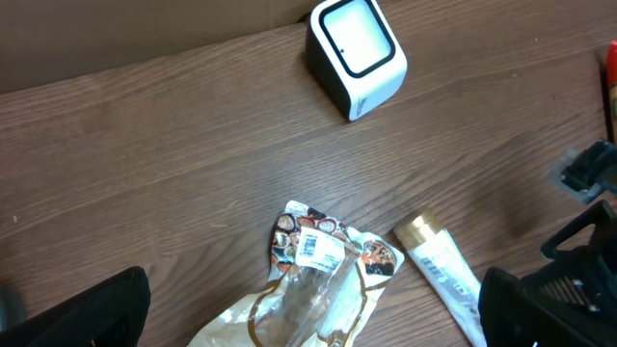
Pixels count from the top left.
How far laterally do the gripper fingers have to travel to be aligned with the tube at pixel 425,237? Probably 12.2 cm to the right.
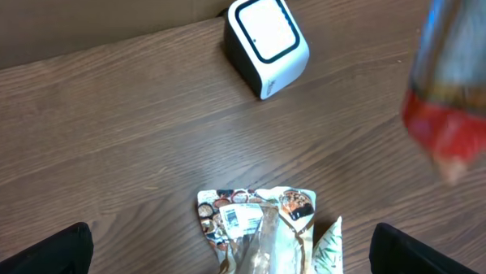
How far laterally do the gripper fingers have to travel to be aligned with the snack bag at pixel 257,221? Probably 3.6 cm to the right.
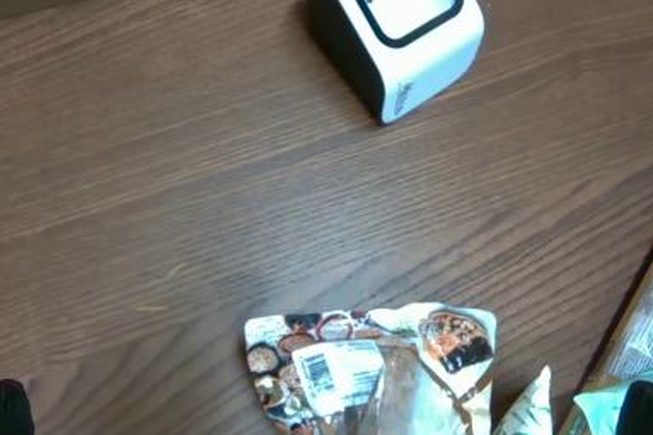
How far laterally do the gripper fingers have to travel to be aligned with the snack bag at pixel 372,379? Probably 3.2 cm to the right.
